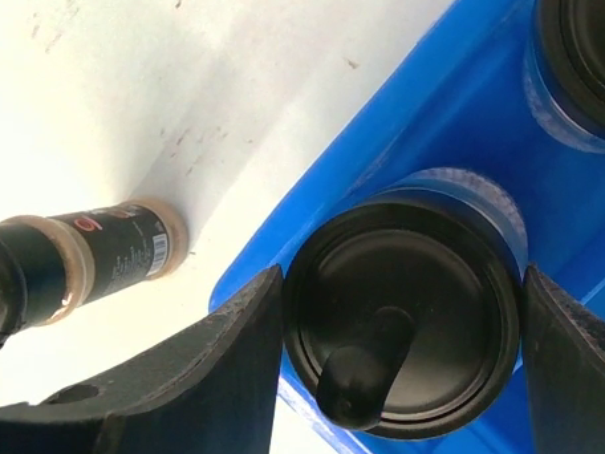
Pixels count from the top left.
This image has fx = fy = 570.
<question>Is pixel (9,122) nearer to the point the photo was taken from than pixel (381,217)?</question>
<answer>No.</answer>
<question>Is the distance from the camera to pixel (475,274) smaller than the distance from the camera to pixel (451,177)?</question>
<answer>Yes.</answer>
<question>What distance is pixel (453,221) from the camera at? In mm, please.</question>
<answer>131</answer>
